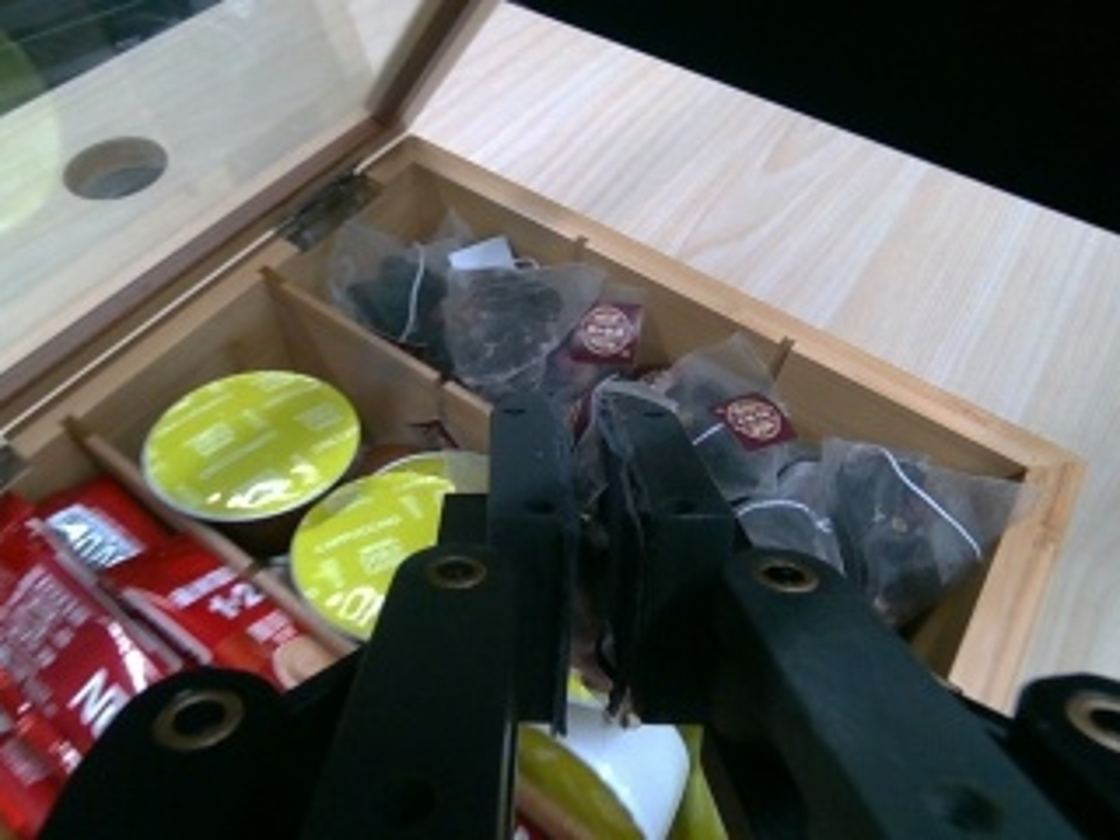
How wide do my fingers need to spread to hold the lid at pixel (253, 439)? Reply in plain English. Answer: Measured across, the lid at pixel (253, 439) comes to 2.1 inches.
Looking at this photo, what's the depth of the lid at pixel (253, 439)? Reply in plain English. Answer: The lid at pixel (253, 439) appears at a camera distance of 7.7 inches.
